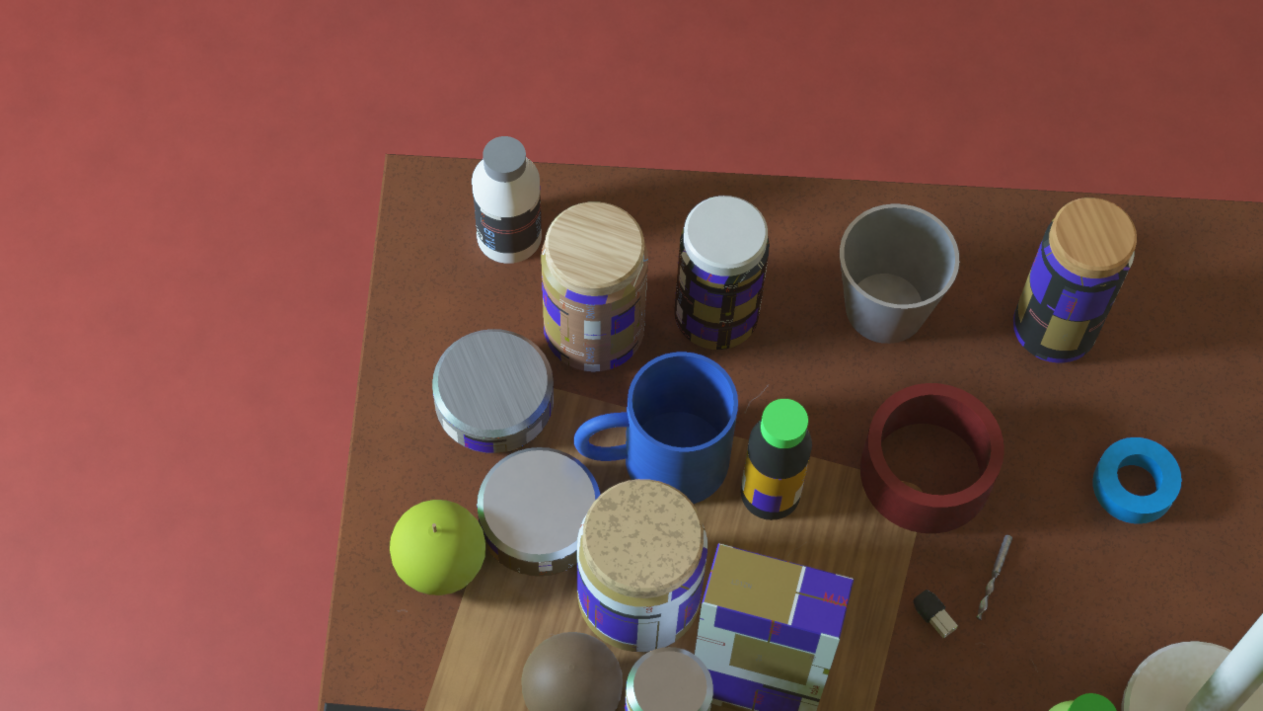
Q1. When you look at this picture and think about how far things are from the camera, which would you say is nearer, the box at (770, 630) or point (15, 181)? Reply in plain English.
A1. Between the box at (770, 630) and point (15, 181), the lens is nearest to the box at (770, 630).

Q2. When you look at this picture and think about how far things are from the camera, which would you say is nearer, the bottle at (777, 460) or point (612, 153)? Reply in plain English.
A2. Between the bottle at (777, 460) and point (612, 153), the lens is nearest to the bottle at (777, 460).

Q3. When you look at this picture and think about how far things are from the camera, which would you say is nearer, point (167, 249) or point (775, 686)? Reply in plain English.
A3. Between point (167, 249) and point (775, 686), the lens is nearest to point (775, 686).

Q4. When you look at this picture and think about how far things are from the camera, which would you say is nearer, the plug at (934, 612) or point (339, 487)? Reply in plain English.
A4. Between the plug at (934, 612) and point (339, 487), the lens is nearest to the plug at (934, 612).

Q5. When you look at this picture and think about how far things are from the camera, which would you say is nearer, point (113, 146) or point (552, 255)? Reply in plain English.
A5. Between point (113, 146) and point (552, 255), the lens is nearest to point (552, 255).

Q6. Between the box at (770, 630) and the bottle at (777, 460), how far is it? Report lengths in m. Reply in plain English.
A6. The segment joining the bottle at (777, 460) and the box at (770, 630) has a length of 0.16 m.

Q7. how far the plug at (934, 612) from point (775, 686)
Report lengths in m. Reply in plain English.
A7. Between the plug at (934, 612) and point (775, 686), the distance is 0.15 m.

